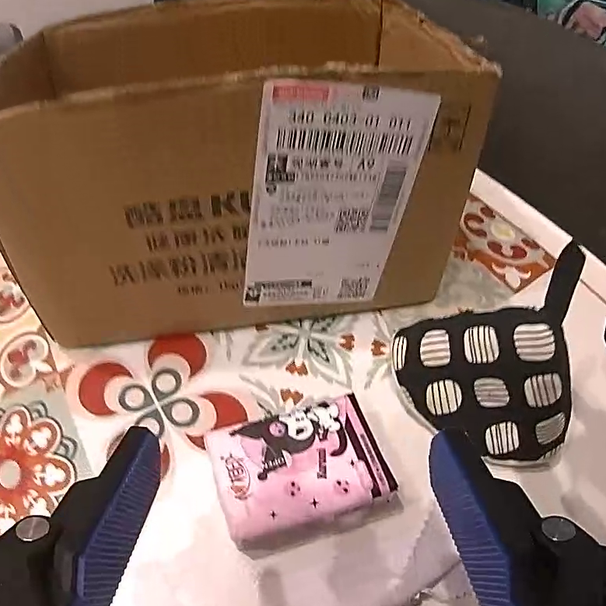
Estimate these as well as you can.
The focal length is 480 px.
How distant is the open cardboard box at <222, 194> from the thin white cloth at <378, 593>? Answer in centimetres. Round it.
From the thin white cloth at <378, 593> to the open cardboard box at <222, 194> it is 18 cm.
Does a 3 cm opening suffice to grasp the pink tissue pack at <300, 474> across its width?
No
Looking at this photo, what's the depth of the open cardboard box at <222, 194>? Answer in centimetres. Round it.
The estimated depth of the open cardboard box at <222, 194> from the camera is 20 cm.
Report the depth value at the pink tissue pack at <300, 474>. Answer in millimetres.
The estimated depth of the pink tissue pack at <300, 474> from the camera is 186 mm.
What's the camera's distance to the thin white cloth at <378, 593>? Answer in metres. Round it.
The camera sees the thin white cloth at <378, 593> at a depth of 0.18 m.
